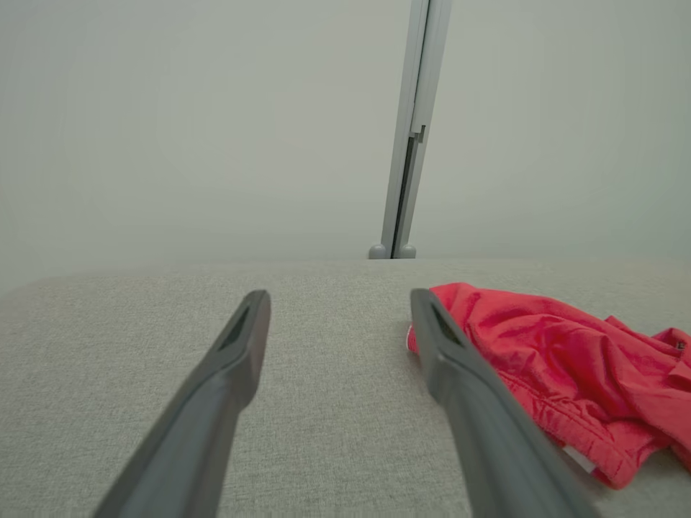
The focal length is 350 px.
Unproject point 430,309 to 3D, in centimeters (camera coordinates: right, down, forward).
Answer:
(2.3, 1.4, 9.6)

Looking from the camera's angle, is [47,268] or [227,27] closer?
[227,27]

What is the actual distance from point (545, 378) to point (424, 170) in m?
0.622

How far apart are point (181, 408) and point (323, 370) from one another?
0.227m

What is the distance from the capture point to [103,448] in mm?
217

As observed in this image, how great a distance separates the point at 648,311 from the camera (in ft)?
1.295

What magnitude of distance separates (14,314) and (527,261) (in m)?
0.637

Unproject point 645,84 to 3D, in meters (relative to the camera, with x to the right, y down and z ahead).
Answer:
(0.646, -0.377, 0.741)

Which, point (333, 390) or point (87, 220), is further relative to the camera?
point (87, 220)

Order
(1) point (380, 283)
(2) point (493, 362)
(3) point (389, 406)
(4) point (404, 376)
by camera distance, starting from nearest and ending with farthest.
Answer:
(2) point (493, 362)
(3) point (389, 406)
(4) point (404, 376)
(1) point (380, 283)

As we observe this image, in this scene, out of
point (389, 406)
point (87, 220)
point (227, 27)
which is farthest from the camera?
point (87, 220)

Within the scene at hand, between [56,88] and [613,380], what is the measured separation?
85.1cm

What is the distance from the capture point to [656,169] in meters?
0.844

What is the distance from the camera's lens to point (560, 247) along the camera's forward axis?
3.009 ft

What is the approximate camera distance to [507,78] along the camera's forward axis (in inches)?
27.68

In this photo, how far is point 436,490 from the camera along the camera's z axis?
8.03 inches

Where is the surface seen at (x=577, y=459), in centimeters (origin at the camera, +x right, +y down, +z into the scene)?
(14.9, 12.9, 21.5)

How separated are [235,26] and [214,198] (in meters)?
0.308

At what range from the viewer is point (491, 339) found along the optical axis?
22.2 cm

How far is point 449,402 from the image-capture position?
0.076 meters

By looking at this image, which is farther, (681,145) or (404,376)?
(681,145)

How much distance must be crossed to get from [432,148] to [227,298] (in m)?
0.558

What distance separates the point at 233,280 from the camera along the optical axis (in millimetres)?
419
